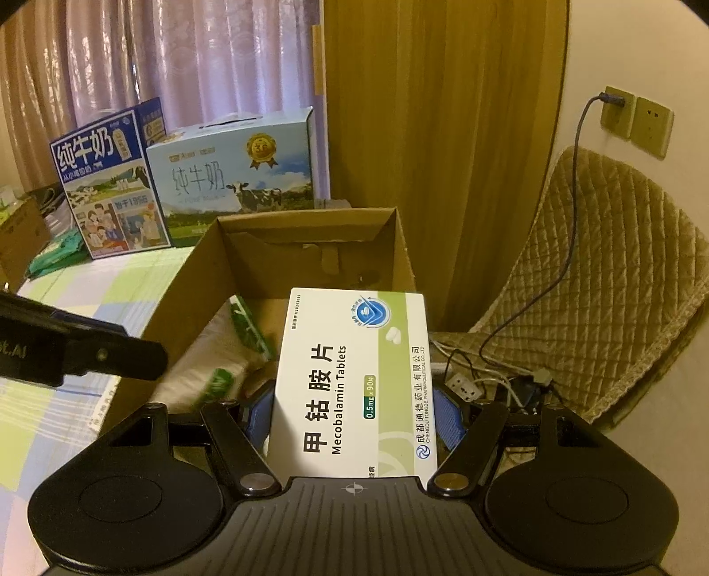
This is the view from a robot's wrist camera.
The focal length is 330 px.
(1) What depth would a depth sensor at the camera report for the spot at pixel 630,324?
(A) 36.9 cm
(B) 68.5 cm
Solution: A
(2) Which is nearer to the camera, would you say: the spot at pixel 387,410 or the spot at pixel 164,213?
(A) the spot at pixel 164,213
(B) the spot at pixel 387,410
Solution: B
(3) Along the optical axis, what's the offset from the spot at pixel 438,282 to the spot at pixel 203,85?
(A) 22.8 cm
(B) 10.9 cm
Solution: A
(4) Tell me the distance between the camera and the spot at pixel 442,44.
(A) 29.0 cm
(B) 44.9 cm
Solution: B
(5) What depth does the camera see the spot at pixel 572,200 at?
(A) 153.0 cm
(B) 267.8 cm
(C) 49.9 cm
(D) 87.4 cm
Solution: C
